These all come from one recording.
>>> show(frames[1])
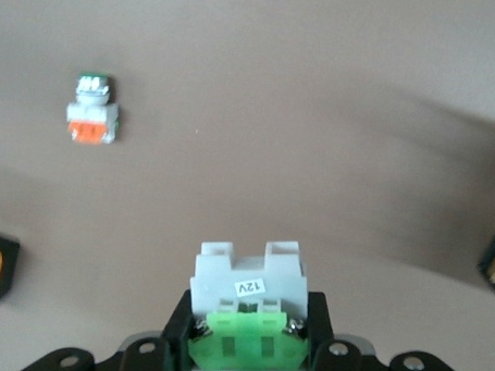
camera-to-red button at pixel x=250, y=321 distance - 0.13 metres
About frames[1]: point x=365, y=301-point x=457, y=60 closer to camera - point x=457, y=60
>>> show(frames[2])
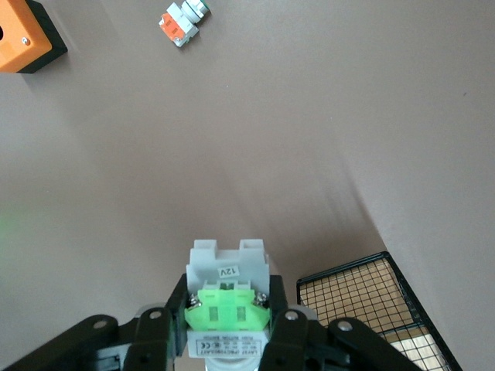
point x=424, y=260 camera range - 0.48 metres
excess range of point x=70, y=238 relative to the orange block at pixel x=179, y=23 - 0.16 metres
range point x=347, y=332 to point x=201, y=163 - 0.39 metres
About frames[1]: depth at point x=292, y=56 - 0.39 metres
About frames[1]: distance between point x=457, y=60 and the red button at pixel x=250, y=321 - 0.35 metres
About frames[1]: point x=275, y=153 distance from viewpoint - 0.43 metres
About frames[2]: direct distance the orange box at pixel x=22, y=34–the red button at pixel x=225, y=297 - 0.44 metres
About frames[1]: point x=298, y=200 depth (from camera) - 0.44 metres
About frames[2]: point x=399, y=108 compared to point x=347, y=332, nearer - point x=347, y=332
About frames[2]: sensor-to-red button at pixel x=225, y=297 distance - 0.13 metres
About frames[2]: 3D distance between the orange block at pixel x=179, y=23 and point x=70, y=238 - 0.42 metres
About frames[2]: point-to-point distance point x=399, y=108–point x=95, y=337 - 0.43 metres
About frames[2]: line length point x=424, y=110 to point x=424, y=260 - 0.24 metres
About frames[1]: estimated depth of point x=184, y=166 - 0.44 metres
